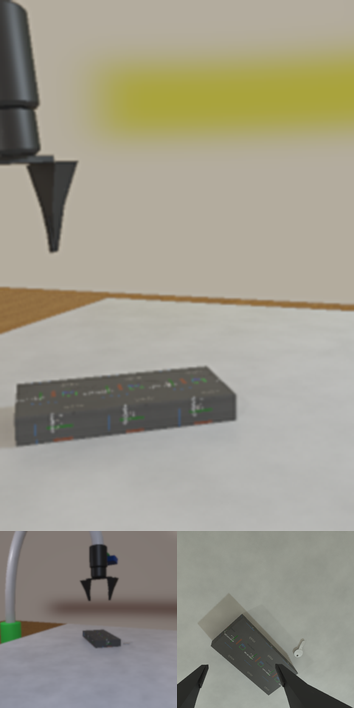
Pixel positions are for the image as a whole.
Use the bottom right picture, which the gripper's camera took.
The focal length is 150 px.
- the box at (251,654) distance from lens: 28cm
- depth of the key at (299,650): 32cm
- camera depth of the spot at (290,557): 26cm
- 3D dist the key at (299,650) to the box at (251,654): 10cm
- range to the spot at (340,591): 30cm
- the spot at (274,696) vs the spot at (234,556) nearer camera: The spot at (234,556)
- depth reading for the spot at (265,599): 27cm
